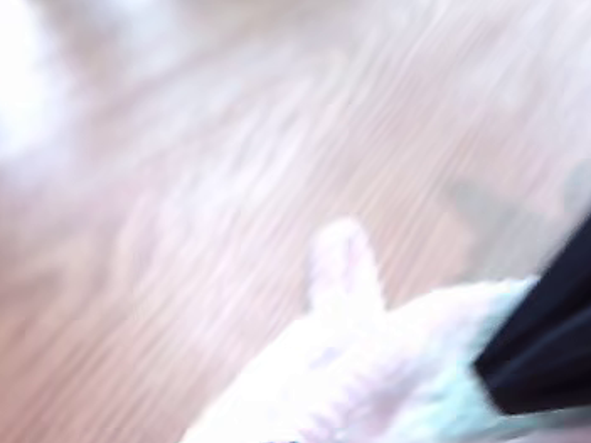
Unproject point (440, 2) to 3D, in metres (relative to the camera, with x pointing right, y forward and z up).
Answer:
(0.075, 0.421, 0.114)

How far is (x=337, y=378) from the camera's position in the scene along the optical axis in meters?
0.18

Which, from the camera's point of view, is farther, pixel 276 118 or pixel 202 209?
pixel 276 118

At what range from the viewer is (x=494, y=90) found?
0.35 m

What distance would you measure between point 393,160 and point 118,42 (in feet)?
0.49

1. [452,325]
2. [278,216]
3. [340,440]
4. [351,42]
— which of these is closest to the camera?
[340,440]

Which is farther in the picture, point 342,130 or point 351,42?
point 351,42

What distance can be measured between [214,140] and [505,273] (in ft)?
0.40

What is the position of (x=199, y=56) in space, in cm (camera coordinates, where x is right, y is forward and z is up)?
(-4.4, 35.6, 7.5)

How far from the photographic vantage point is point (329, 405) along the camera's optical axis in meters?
0.17

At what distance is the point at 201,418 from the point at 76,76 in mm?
195

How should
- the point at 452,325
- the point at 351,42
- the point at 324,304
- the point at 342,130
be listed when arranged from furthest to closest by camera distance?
the point at 351,42, the point at 342,130, the point at 324,304, the point at 452,325

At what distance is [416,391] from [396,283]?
0.207 feet

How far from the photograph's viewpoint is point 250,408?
17.6 cm

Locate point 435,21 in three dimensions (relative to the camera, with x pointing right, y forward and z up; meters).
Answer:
(0.070, 0.403, 0.100)

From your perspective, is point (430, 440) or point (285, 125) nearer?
point (430, 440)

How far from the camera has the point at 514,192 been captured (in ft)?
0.93

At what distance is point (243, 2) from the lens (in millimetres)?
407

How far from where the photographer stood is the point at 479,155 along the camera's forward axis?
0.994ft

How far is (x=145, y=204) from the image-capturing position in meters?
0.26

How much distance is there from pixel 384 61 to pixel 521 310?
0.24 m

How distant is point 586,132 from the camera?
32.2 centimetres
